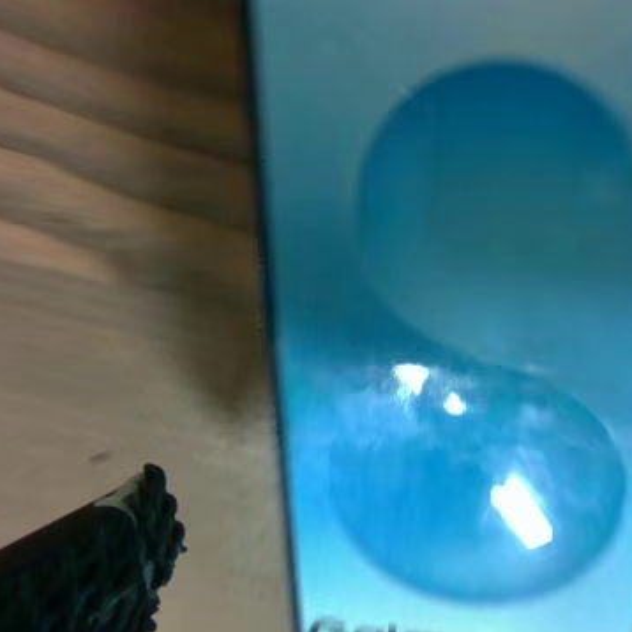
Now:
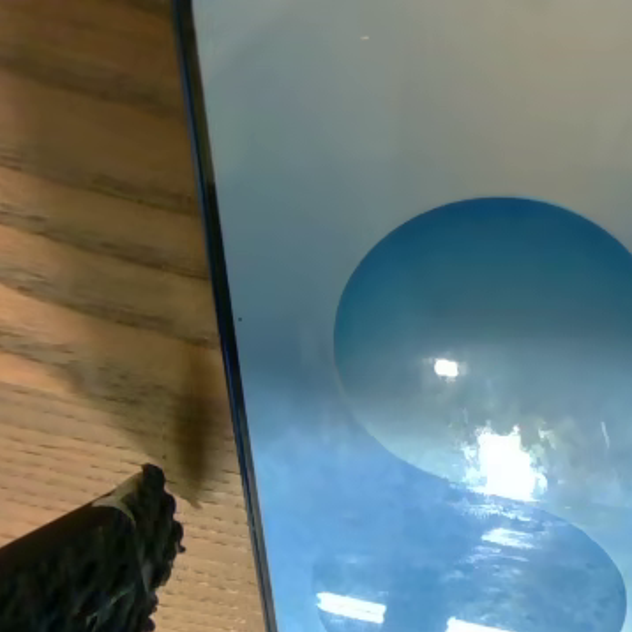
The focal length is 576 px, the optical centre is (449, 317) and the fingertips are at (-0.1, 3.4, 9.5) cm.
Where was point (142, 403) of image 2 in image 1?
[183, 291]
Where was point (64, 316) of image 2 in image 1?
[123, 204]
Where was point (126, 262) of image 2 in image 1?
[184, 150]
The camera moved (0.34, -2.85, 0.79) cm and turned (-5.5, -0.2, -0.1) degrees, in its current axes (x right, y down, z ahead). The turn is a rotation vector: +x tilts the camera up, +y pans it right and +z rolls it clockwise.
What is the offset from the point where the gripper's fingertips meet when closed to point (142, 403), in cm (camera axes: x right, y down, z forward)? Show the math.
Match in image 1: (183, 291)
Lens distortion: small
With the camera's turn undone = (183, 291) rotated by (5.5, 0.2, 0.1) degrees = (183, 235)
Shift in y = 235 - 403 = -168 px
Pixels from centre = 235 - 317 = -82 px
Depth = (focal length · move down - pixels from centre · move ahead) / shift = (576 · (-2.85) - (-82) · 0.79) / (-168) = (-1641.6 - (-64.78)) / (-168) = -1576.82 / (-168) = 9.4 cm
Right of the camera = (x - centre x) · depth / focal length = (142 - 449) · 9.4 / 576 = -5.0 cm
Down from the camera = (y - centre y) · depth / focal length = (403 - 317) · 9.4 / 576 = 1.4 cm
Offset = (right, down, depth) - fingertips = (-5.0, 1.4, 9.4) - (-0.1, 3.4, 9.5) = (-4.9, -2.0, -0.1) cm
Would the fingertips close on that exact spot? maybe
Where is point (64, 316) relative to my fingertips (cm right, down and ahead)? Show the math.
Match in image 1: (123, 204)
Lens distortion: small
With the camera's turn undone = (123, 204) rotated by (5.5, 0.2, 0.1) degrees = (118, 145)
Shift in y = 145 - 316 = -171 px
Pixels from centre = 145 - 317 = -172 px
Depth = (focal length · move down - pixels from centre · move ahead) / shift = (576 · (-2.85) - (-172) · 0.79) / (-171) = (-1641.6 - (-135.88)) / (-171) = -1505.72 / (-171) = 8.8 cm
Right of the camera = (x - centre x) · depth / focal length = (64 - 449) · 8.8 / 576 = -5.9 cm
Down from the camera = (y - centre y) · depth / focal length = (316 - 317) · 8.8 / 576 = 0.0 cm
Offset = (right, down, depth) - fingertips = (-5.9, 0.0, 8.8) - (-0.1, 3.4, 9.5) = (-5.8, -3.4, -0.7) cm
Would the fingertips close on that exact spot? no
